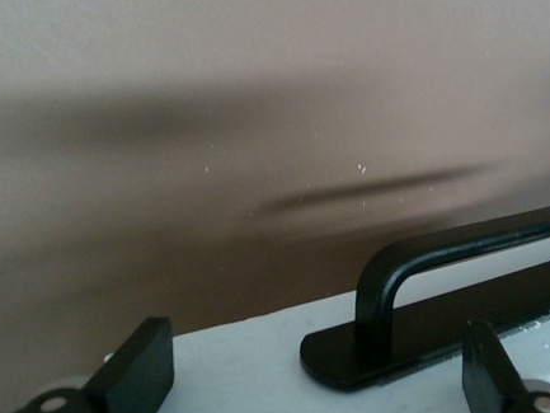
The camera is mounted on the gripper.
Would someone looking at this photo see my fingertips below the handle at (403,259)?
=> yes
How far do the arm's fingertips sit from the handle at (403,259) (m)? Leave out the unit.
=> 0.04
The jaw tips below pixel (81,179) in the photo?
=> yes
